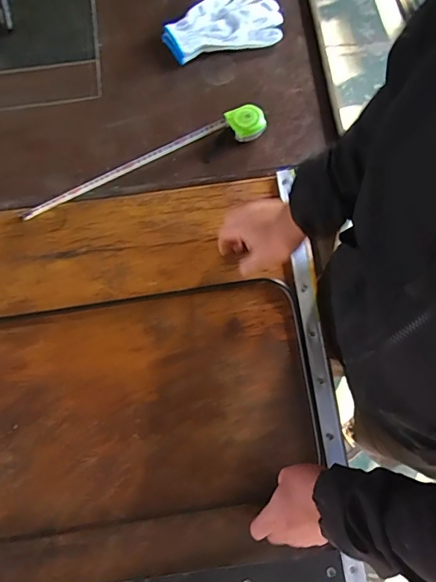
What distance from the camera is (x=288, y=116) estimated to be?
76.6cm

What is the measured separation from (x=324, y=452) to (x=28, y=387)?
46.6 centimetres

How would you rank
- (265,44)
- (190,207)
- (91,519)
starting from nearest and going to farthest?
1. (91,519)
2. (190,207)
3. (265,44)

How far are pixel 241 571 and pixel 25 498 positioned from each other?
0.33 meters

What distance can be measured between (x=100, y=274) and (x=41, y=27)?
512 mm

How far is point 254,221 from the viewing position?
60.5 cm

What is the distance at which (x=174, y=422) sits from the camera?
2.118 ft

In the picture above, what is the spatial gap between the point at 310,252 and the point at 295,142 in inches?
8.09

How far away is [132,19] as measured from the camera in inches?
33.11

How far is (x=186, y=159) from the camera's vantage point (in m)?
0.75

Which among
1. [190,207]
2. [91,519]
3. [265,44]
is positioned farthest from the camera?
[265,44]

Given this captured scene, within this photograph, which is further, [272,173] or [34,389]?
[272,173]

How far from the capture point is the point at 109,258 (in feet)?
2.35

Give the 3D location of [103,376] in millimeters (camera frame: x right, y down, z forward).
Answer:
(-179, 134, 668)

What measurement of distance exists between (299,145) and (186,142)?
0.20 meters

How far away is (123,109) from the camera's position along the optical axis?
78.9 centimetres

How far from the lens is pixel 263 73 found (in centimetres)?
79.2

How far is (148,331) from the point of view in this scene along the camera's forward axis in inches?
26.85

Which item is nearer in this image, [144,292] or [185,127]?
[144,292]

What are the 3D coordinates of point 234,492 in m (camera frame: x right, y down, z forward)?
(0.024, 0.295, 0.610)

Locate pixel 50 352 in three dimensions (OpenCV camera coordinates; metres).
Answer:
(-0.266, 0.099, 0.686)

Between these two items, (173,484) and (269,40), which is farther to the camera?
(269,40)

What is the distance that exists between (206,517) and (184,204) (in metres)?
0.49
